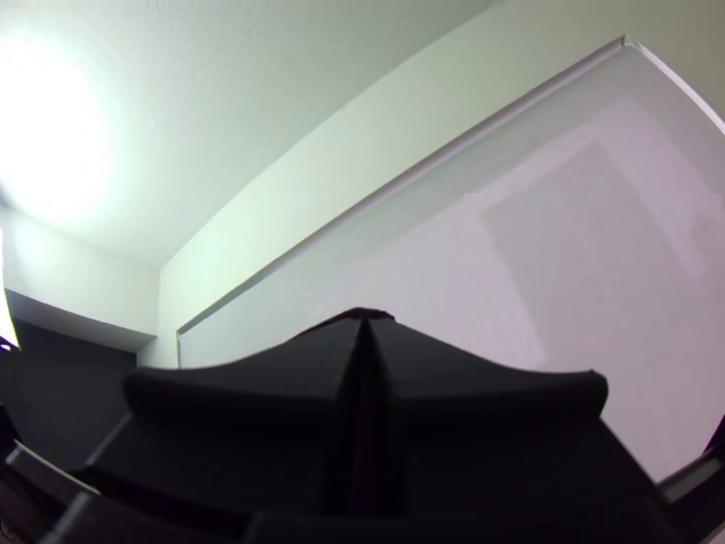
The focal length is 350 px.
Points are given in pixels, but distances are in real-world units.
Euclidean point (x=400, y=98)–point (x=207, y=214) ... 35.5 in
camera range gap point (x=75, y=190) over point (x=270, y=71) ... 6.5 in
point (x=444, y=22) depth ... 31.1 in
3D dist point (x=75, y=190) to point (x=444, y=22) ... 58.9 in
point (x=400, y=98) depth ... 36.1 in
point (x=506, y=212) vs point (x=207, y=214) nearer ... point (x=506, y=212)
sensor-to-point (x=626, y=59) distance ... 21.4 in
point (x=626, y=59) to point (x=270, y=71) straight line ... 38.9 in
